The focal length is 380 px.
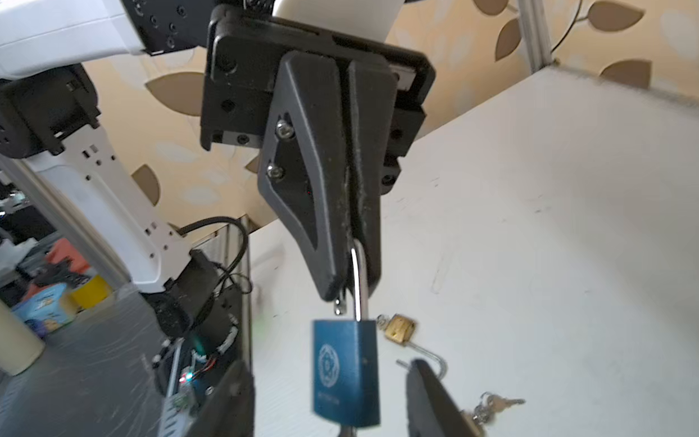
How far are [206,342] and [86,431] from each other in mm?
218

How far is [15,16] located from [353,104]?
292mm

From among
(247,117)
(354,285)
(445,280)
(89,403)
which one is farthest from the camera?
(89,403)

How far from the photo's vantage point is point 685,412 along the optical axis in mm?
322

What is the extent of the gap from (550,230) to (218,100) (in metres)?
0.46

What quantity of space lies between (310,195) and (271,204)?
1.8 centimetres

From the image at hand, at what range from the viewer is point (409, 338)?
462 millimetres

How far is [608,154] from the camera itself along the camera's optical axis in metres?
0.54

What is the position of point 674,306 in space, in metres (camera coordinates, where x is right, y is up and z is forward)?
(0.297, -0.072, 0.375)

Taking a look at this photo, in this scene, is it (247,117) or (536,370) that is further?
(536,370)

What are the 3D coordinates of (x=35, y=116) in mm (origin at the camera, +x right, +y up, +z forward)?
(-291, 89, 327)

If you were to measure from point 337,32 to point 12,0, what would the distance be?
273 mm

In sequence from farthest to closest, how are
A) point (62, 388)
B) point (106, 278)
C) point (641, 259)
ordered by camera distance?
1. point (106, 278)
2. point (62, 388)
3. point (641, 259)

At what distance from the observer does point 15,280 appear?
115.9 centimetres

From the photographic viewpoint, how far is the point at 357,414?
0.10 meters

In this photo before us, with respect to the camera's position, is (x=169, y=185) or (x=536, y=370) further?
(x=169, y=185)

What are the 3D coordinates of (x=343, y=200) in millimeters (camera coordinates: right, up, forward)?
(-2, 6, 124)

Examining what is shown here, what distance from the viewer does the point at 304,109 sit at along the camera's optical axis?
12.9 centimetres

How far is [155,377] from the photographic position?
22.46 inches

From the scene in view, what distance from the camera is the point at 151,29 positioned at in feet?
0.74

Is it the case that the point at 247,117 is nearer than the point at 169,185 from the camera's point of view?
Yes

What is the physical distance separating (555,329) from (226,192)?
63.7 cm

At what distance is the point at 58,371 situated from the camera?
2.304 feet
